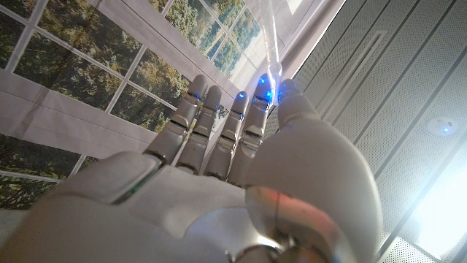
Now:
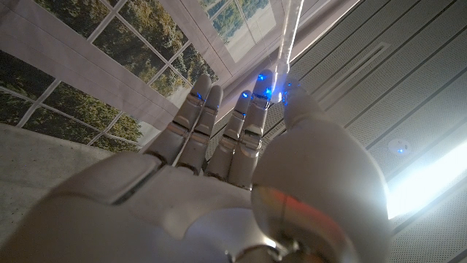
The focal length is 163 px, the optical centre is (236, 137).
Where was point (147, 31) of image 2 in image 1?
[156, 87]
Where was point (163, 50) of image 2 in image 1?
[173, 101]
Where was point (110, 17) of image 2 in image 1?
[123, 86]
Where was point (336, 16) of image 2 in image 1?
[327, 21]
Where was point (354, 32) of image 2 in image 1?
[346, 31]
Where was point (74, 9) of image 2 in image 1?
[91, 89]
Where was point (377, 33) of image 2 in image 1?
[369, 25]
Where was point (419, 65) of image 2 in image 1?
[427, 39]
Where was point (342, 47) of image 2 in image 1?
[338, 47]
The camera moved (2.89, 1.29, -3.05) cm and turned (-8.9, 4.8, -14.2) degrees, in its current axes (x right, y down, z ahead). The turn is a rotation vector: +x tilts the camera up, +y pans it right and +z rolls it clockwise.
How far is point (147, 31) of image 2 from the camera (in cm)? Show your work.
In image 1: (156, 87)
Lens distortion: small, but non-square pixels can throw off triangulation
Depth: about 53.5 cm
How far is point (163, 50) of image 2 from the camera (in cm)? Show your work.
In image 1: (173, 101)
Lens distortion: small, but non-square pixels can throw off triangulation
Depth: about 59.2 cm
